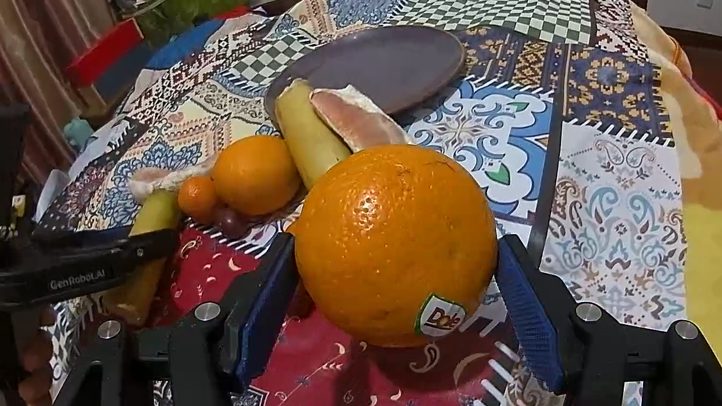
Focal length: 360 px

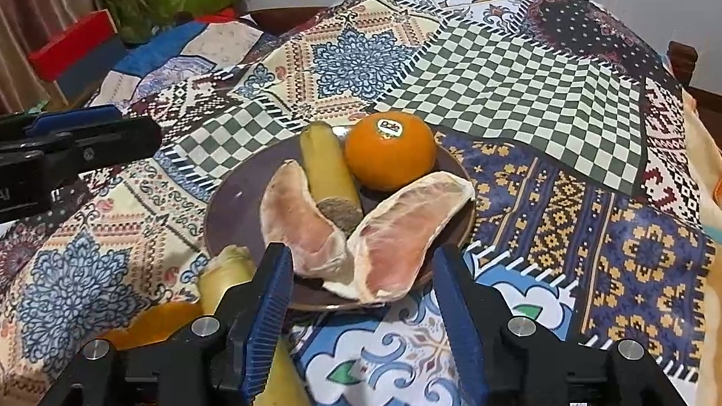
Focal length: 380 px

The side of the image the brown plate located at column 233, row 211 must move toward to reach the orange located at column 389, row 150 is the right.
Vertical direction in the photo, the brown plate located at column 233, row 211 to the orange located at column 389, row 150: up.
